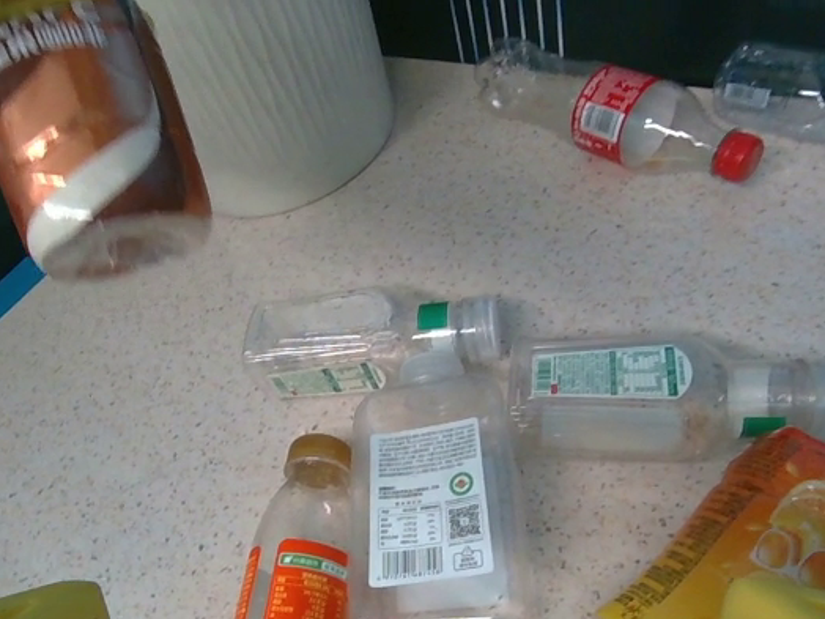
[request] Which way, left or right in the camera's view, would the white-label bottle at column 424, row 520 move if kicked on the side turned toward the green-label bottle at column 652, row 391? Answer in JSON.
[reply] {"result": "left"}
[request] If the wrist turned the camera toward the green-label bottle at column 652, row 391, would it be turning right or left? Answer in JSON.
[reply] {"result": "right"}
